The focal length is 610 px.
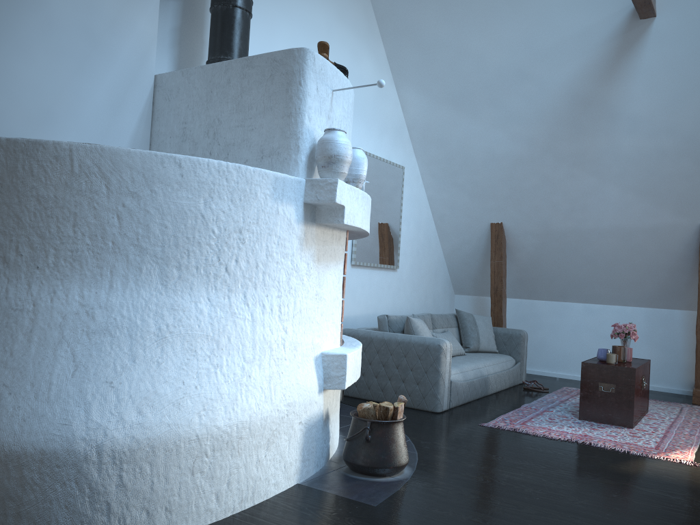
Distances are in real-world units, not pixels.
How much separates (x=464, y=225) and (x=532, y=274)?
3.44 feet

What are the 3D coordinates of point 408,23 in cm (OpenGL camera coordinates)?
(61, 249, -631)

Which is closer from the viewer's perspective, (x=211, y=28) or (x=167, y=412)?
(x=167, y=412)

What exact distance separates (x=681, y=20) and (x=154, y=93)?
4.38 meters

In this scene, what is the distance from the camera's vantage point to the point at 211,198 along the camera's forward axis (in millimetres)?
2828

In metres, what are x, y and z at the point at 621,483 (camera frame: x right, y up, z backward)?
(1.55, -1.26, -3.46)

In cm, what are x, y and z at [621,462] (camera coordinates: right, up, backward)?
(175, -129, -391)

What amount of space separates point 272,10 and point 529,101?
2.78 metres

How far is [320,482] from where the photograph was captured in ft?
10.5

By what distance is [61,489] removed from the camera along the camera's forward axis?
2189 mm

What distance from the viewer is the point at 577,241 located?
6.99 m

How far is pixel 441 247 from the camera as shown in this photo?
8016 millimetres

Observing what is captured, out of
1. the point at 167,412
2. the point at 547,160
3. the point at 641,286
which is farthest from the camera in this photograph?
the point at 641,286

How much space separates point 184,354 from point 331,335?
111 centimetres

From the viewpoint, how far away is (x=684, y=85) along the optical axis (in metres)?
5.46

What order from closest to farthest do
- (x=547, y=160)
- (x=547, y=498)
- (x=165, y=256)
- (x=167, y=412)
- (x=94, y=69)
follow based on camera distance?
1. (x=167, y=412)
2. (x=165, y=256)
3. (x=547, y=498)
4. (x=94, y=69)
5. (x=547, y=160)

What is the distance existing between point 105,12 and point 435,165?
4443 mm

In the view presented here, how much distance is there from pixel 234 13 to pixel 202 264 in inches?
82.1

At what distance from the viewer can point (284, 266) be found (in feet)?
10.2

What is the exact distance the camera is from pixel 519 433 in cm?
454

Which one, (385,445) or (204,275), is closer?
(204,275)

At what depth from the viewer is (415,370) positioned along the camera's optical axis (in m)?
5.15

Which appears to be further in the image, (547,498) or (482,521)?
(547,498)
